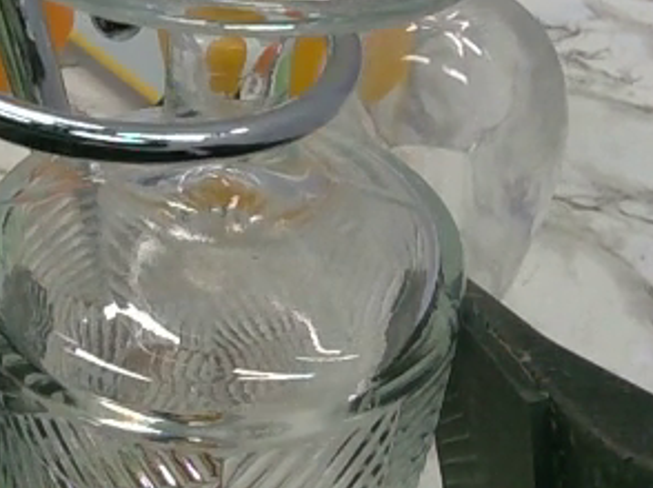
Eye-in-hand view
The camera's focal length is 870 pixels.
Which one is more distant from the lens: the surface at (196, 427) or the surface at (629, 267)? I'd go with the surface at (629, 267).
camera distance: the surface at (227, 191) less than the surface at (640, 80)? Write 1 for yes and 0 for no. 1
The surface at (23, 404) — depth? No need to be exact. Depth: 0.11 m.
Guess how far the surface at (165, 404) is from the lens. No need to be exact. About 0.10 m.
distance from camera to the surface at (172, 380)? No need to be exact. Somewhere near 0.10 m.
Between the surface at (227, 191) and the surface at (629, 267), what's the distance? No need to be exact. They're about 0.43 m apart.
